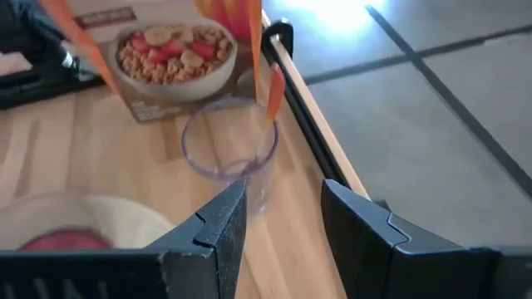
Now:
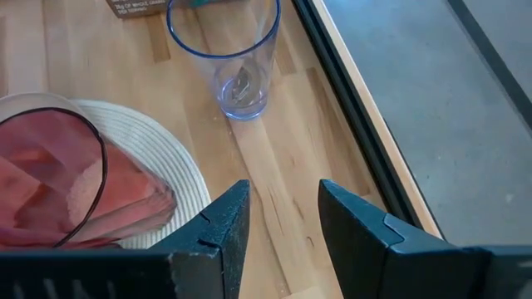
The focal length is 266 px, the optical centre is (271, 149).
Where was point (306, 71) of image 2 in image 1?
[304, 168]
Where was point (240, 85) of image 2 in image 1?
hidden
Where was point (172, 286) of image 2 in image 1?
on the gripper
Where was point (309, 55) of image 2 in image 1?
[306, 154]
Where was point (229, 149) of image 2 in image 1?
hidden
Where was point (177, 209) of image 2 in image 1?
out of view
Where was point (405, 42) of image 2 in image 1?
[395, 123]
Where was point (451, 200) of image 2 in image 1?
hidden
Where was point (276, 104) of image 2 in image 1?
[276, 200]
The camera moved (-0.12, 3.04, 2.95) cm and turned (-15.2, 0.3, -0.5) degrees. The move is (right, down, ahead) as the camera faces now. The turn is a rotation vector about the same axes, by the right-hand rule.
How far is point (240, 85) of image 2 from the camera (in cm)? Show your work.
Same point in image 1: hidden, so can't triangulate
Estimated depth: about 24.1 cm
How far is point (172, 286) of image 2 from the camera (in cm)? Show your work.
Same point in image 1: it moves with the camera, so can't triangulate
Estimated depth: about 3.3 cm
